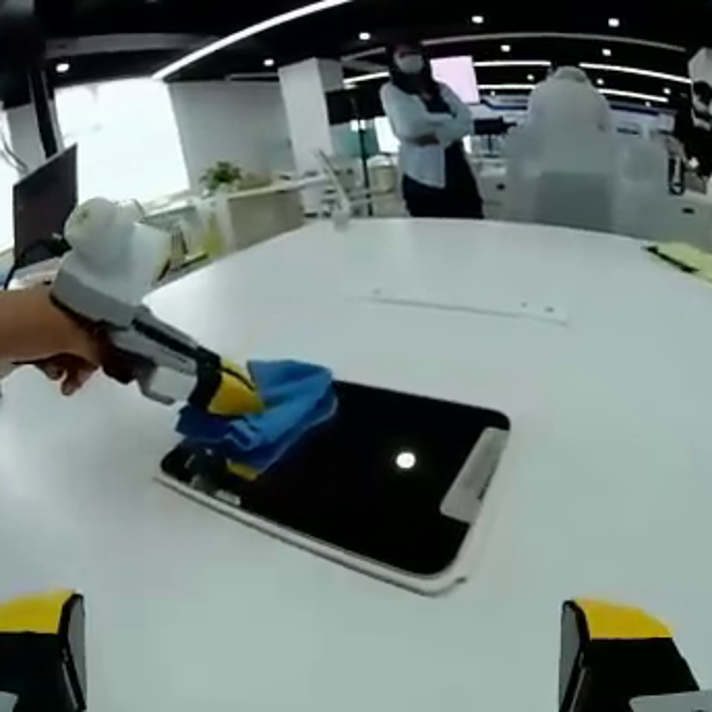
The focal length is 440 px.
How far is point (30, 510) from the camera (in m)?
0.306
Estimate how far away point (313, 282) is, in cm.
67.5
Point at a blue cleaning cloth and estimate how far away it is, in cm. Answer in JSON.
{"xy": [299, 392], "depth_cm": 34.6}
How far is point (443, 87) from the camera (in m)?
1.767
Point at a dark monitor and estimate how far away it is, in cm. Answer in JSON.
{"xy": [44, 199], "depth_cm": 72.6}
